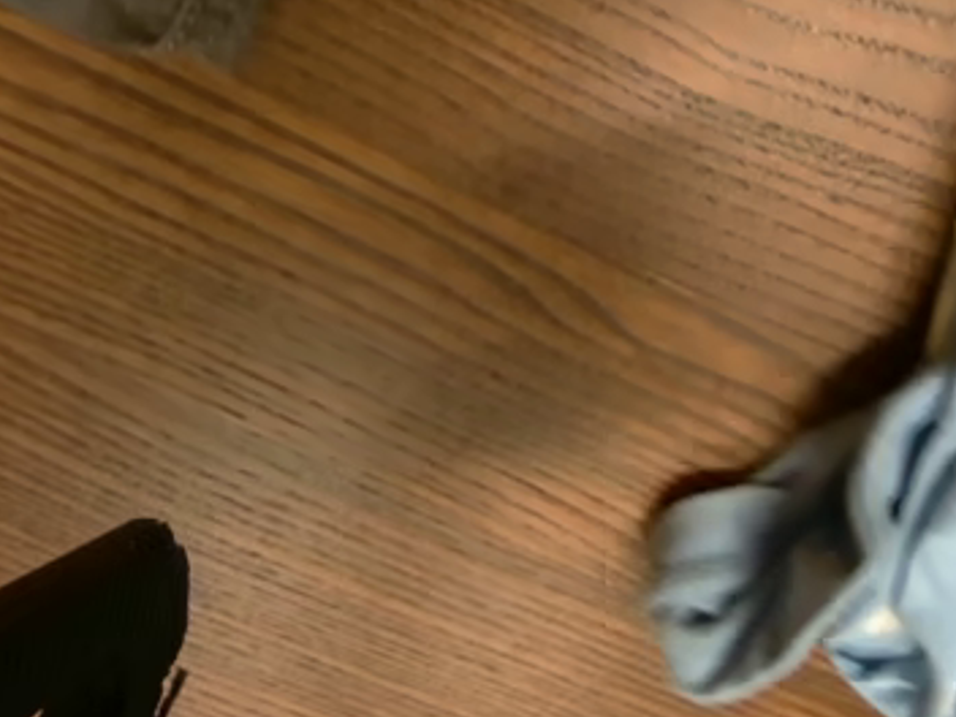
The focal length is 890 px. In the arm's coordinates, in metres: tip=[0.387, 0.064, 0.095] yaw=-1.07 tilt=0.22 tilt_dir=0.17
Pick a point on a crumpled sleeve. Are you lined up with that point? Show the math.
Crumpled sleeve: at (756, 568)
Where the gripper would land: (571, 300)
Gap right in the picture ≈ 0.044 m
Gap up in the picture ≈ -0.067 m
Picture right, in the arm's axes = (cos(yaw), sin(yaw)) = (cos(-1.07), sin(-1.07)) = (0.480, -0.877)
Picture up, in the arm's axes = (-sin(yaw), cos(yaw)) = (0.877, 0.480)
Move = gap right * picture right + gap up * picture up = 0.044 * (0.480, -0.877) + (-0.067) * (0.877, 0.480) = (-0.038, -0.071) m
Target = tip + move = (0.387, 0.064) + (-0.038, -0.071) = (0.349, -0.007) m
Length of the move = sqrt((-0.038)^2 + (-0.071)^2) = 0.081 m
Lined up (within 0.02 m)? 0.081 >= 0.02, so no
